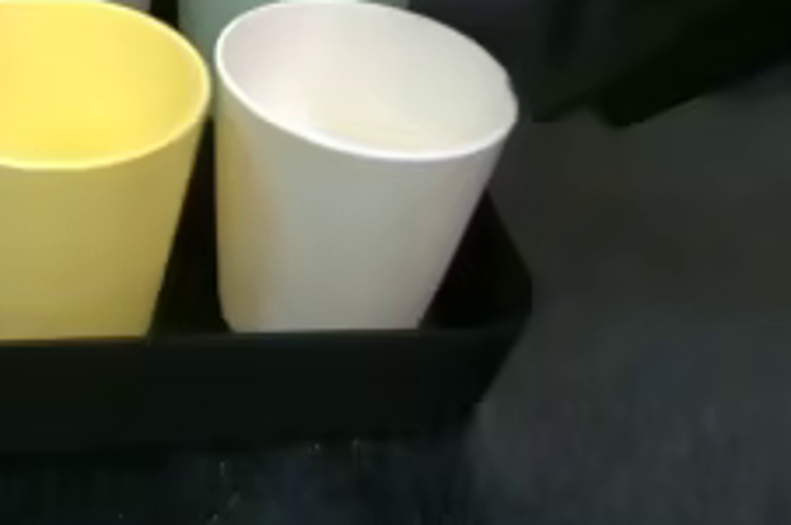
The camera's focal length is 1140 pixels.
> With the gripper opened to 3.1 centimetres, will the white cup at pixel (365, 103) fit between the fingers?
No
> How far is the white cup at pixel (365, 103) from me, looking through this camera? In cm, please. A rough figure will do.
Roughly 31 centimetres from the viewpoint.
